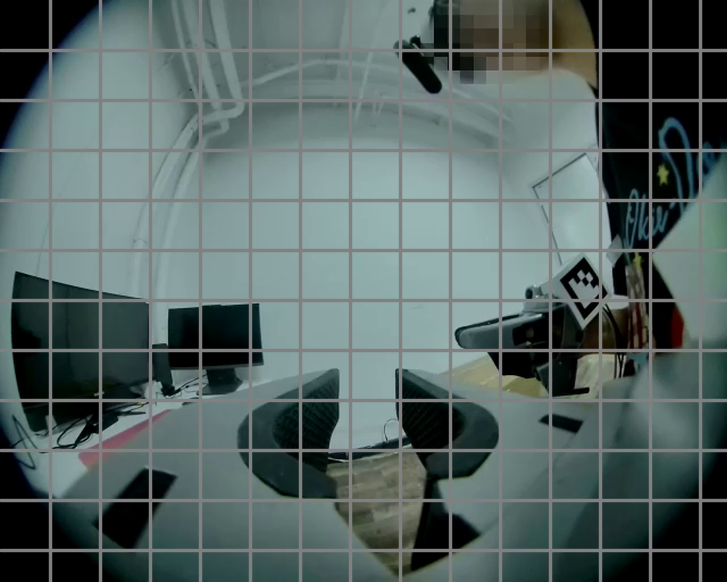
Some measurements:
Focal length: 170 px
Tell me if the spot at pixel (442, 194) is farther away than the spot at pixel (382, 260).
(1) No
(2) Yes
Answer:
(2) Yes
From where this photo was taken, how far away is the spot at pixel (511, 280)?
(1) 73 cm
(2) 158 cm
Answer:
(2) 158 cm
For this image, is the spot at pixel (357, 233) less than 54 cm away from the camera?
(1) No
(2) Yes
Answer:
(1) No
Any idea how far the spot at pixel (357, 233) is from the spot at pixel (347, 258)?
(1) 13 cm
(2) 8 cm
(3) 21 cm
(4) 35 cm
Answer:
(3) 21 cm
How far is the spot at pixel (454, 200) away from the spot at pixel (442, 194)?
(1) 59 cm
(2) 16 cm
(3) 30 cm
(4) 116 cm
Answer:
(2) 16 cm
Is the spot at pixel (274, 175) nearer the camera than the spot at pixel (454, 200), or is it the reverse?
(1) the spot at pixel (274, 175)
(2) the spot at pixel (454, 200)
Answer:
(1) the spot at pixel (274, 175)
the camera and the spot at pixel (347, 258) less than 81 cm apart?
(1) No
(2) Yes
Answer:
(1) No
